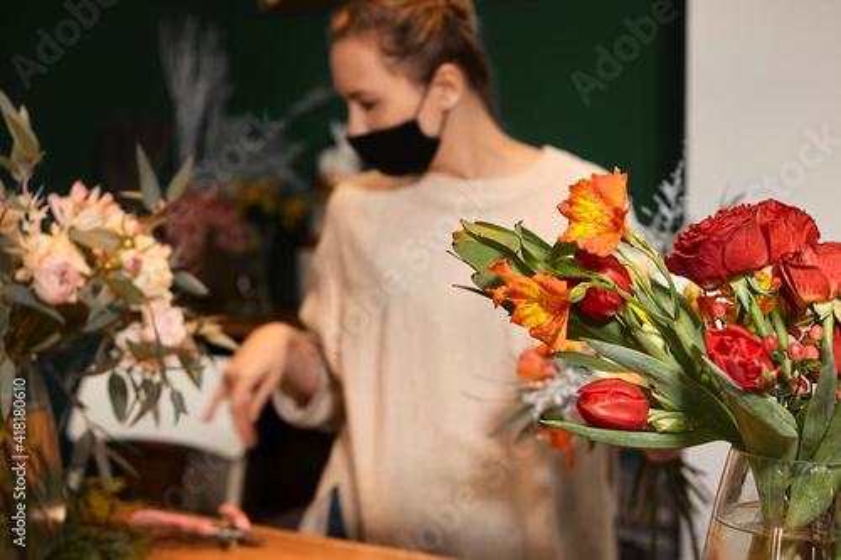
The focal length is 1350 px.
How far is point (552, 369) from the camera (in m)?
1.575
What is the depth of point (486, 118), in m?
1.758
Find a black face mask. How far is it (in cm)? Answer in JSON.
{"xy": [399, 147], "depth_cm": 180.6}
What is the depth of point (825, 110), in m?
1.571
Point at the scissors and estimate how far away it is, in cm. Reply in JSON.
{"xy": [202, 525], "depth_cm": 173.3}
